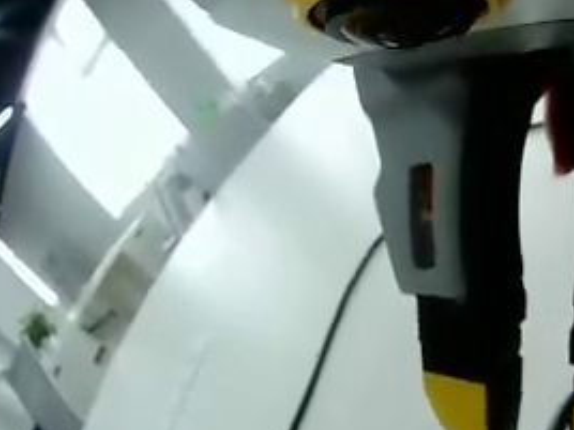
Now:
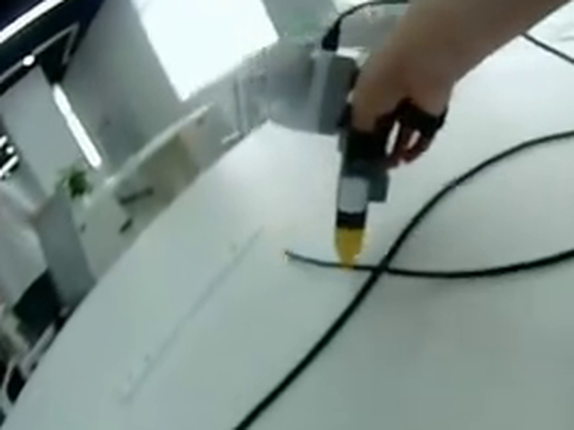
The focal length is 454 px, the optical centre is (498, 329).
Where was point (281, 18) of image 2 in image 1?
[184, 111]
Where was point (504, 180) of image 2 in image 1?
hidden
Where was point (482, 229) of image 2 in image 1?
hidden
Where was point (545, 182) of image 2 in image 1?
hidden
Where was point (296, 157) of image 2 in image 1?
[232, 243]
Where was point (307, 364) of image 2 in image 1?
out of view
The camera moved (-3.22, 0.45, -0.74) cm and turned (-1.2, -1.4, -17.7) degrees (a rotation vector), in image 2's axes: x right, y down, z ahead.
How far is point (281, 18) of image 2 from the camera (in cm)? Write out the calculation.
In image 1: (184, 111)
Lens distortion: too large to triangulate
Depth ≈ 224.3 cm
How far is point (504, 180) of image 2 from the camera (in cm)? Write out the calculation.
In image 1: hidden, so can't triangulate
Depth ≈ 46.4 cm
